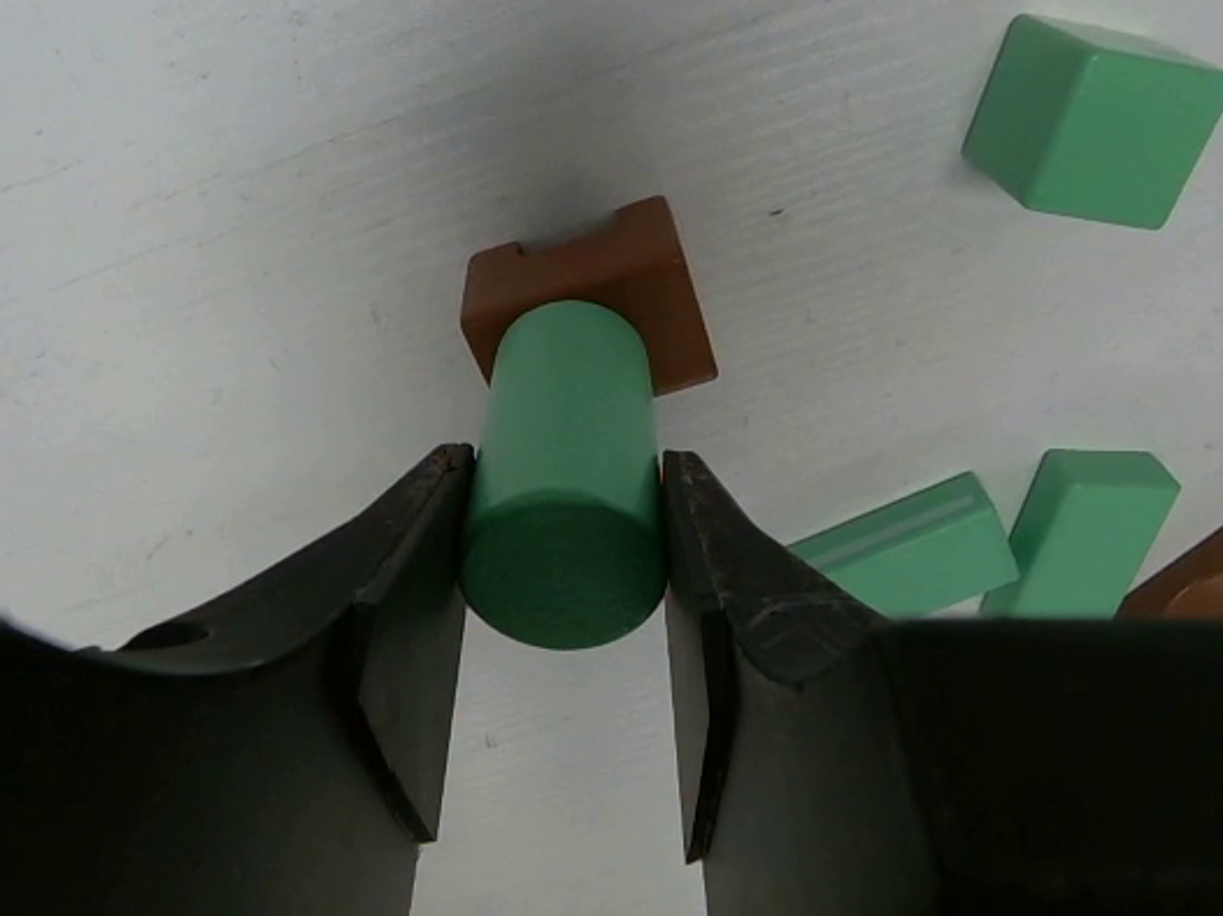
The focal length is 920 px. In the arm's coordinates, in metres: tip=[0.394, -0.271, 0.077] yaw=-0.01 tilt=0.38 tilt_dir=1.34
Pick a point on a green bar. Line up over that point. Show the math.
Green bar: at (1096, 507)
Where the gripper would land: (568, 469)
Offset right in the picture ≈ 0.133 m
Offset up in the picture ≈ -0.055 m
Picture right, in the arm's axes = (cos(yaw), sin(yaw)) = (cos(-0.01), sin(-0.01)) = (1.000, -0.010)
Picture up, in the arm's axes = (-sin(yaw), cos(yaw)) = (0.010, 1.000)
Move = offset right · picture right + offset up · picture up = 0.133 · (1.000, -0.010) + (-0.055) · (0.010, 1.000) = (0.132, -0.056) m
Goal = tip + move = (0.394, -0.271) + (0.132, -0.056) = (0.526, -0.327) m
Distance to move = √(0.132² + (-0.056)²) = 0.143 m
Lined up before moving (within 0.02 m)? 0.143 ≥ 0.02, so no
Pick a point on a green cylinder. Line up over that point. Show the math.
Green cylinder: at (563, 542)
Where the gripper would land: (568, 469)
Offset right in the picture ≈ -0.002 m
Offset up in the picture ≈ 0.006 m, ignoring height (the point only appears below the landing spot because of the viewpoint)
Picture right, in the arm's axes = (cos(yaw), sin(yaw)) = (cos(-0.01), sin(-0.01)) = (1.000, -0.010)
Picture up, in the arm's axes = (-sin(yaw), cos(yaw)) = (0.010, 1.000)
Move = offset right · picture right + offset up · picture up = -0.002 · (1.000, -0.010) + 0.006 · (0.010, 1.000) = (-0.002, 0.006) m
Goal = tip + move = (0.394, -0.271) + (-0.002, 0.006) = (0.392, -0.265) m
Distance to move = √((-0.002)² + 0.006²) = 0.006 m
Lined up before moving (within 0.02 m)? 0.006 < 0.02, so yes
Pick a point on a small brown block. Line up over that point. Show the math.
Small brown block: at (626, 266)
Where the gripper would land: (568, 469)
Offset right in the picture ≈ 0.013 m
Offset up in the picture ≈ 0.020 m
Picture right, in the arm's axes = (cos(yaw), sin(yaw)) = (cos(-0.01), sin(-0.01)) = (1.000, -0.010)
Picture up, in the arm's axes = (-sin(yaw), cos(yaw)) = (0.010, 1.000)
Move = offset right · picture right + offset up · picture up = 0.013 · (1.000, -0.010) + 0.020 · (0.010, 1.000) = (0.013, 0.020) m
Goal = tip + move = (0.394, -0.271) + (0.013, 0.020) = (0.407, -0.251) m
Distance to move = √(0.013² + 0.020²) = 0.024 m
Lined up before moving (within 0.02 m)? 0.024 ≥ 0.02, so no
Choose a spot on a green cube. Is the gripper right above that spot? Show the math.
Green cube: at (1096, 119)
Where the gripper would land: (568, 469)
Offset right in the picture ≈ 0.095 m
Offset up in the picture ≈ 0.047 m
Picture right, in the arm's axes = (cos(yaw), sin(yaw)) = (cos(-0.01), sin(-0.01)) = (1.000, -0.010)
Picture up, in the arm's axes = (-sin(yaw), cos(yaw)) = (0.010, 1.000)
Move = offset right · picture right + offset up · picture up = 0.095 · (1.000, -0.010) + 0.047 · (0.010, 1.000) = (0.095, 0.046) m
Goal = tip + move = (0.394, -0.271) + (0.095, 0.046) = (0.489, -0.225) m
Distance to move = √(0.095² + 0.046²) = 0.106 m
Lined up (within 0.02 m)? 0.106 ≥ 0.02, so no
